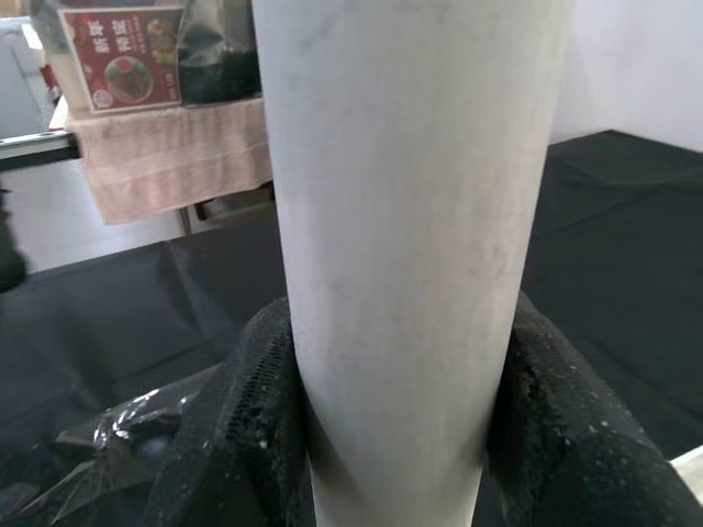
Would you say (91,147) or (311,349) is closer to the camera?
(311,349)

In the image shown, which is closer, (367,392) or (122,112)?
(367,392)

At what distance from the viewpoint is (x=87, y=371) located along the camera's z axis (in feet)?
1.010

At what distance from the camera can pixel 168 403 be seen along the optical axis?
0.923ft

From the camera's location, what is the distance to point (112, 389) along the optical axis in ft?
0.961

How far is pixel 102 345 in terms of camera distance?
0.330 meters

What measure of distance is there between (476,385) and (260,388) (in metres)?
0.030

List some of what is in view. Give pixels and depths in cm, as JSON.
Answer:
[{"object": "leg", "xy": [405, 219], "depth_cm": 5.2}]

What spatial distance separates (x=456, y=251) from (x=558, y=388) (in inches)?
1.00

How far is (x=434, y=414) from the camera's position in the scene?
0.062 metres

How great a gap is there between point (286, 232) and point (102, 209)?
93.5 cm

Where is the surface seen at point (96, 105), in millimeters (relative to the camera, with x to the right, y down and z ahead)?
(-466, -275, 806)

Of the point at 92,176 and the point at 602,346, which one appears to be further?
the point at 92,176

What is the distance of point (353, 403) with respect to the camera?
63 millimetres

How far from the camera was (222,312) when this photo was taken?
363 millimetres

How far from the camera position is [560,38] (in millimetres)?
53

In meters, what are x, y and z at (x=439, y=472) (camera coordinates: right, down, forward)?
(0.014, 0.034, 0.069)

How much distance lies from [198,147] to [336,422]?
92.7 cm
